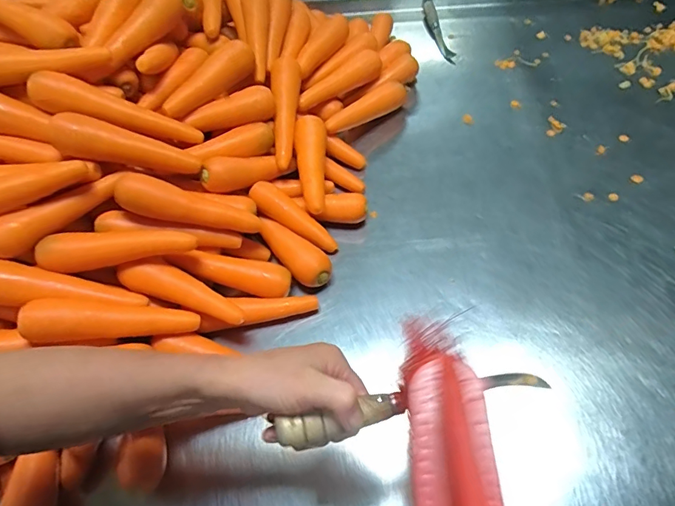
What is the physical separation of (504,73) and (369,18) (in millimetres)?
356

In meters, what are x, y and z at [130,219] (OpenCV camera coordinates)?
(-0.279, -0.045, 0.604)

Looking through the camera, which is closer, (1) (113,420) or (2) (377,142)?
(1) (113,420)

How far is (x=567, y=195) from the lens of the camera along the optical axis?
69.2cm

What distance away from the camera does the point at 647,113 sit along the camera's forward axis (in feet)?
2.62

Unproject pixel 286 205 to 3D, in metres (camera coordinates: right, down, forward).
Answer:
(-0.075, -0.070, 0.655)

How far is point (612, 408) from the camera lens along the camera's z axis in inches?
19.05

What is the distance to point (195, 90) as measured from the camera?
684mm

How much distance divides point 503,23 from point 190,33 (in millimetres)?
708

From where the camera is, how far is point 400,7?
3.614 feet

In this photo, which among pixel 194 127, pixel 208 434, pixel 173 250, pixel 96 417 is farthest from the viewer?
pixel 194 127

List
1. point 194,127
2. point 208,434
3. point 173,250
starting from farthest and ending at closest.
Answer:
1. point 194,127
2. point 173,250
3. point 208,434

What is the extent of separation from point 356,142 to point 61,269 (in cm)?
51.3

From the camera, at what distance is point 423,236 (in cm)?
66.7

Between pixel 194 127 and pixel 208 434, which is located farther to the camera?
pixel 194 127

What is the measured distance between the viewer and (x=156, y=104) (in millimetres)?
676

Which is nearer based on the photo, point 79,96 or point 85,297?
point 85,297

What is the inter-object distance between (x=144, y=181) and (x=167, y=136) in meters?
0.12

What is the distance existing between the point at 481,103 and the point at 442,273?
40.6 centimetres

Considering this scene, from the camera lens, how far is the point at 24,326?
1.660 feet

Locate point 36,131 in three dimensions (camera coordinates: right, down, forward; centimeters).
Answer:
(-40.9, -16.5, 61.2)

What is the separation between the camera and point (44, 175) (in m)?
0.56

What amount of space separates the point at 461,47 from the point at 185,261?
2.538 ft
